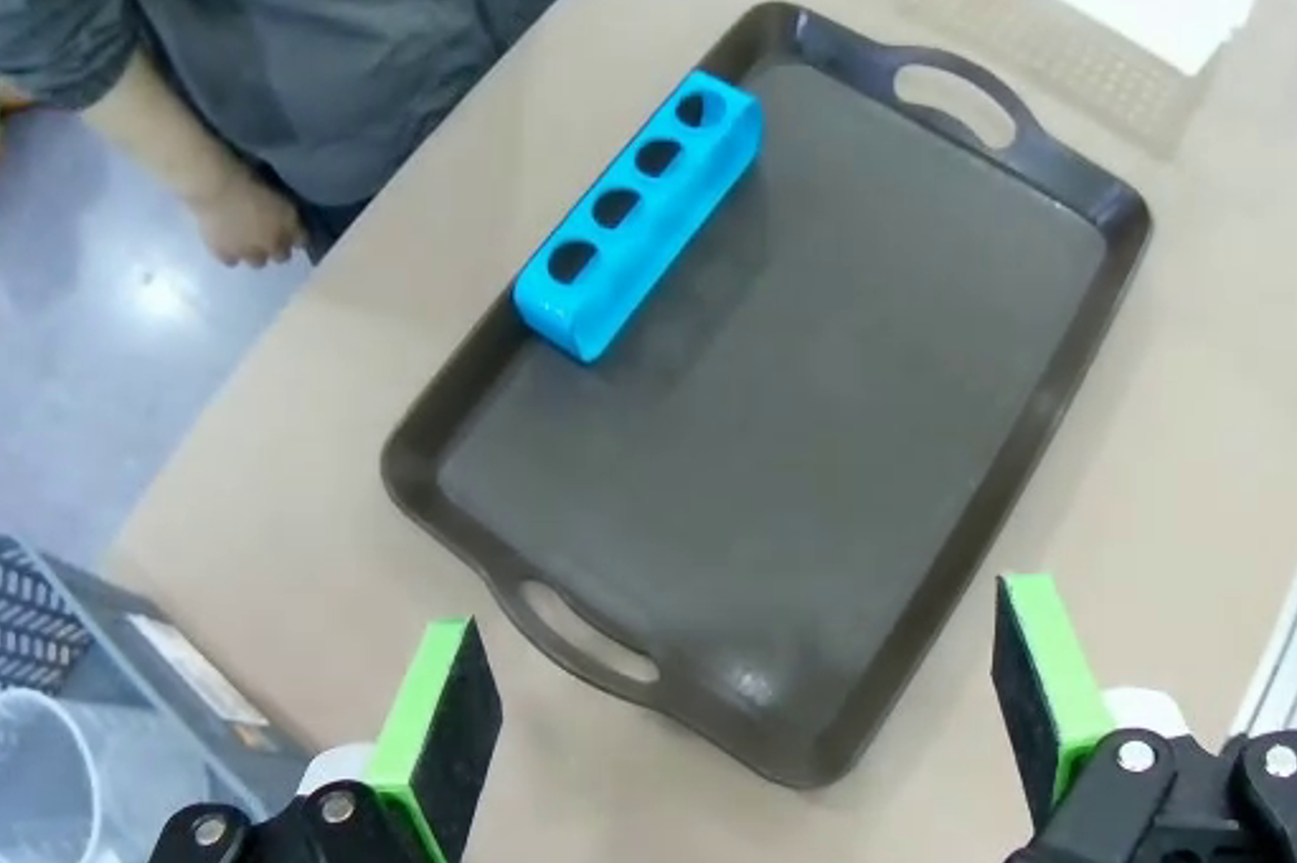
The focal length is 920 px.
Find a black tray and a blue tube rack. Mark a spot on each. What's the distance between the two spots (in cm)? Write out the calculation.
Black tray: at (765, 496), depth ≈ 47.3 cm
Blue tube rack: at (607, 255), depth ≈ 46.5 cm
Gap in the image plane ≈ 14.8 cm
Depth gap = 47.3 - 46.5 = 0.8 cm
Total distance = √(gap in the image plane² + depth gap²) = √(14.8² + 0.8²) = 14.8 cm
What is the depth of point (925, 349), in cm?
49.5
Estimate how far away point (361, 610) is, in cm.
47.0
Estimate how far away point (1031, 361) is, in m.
0.488
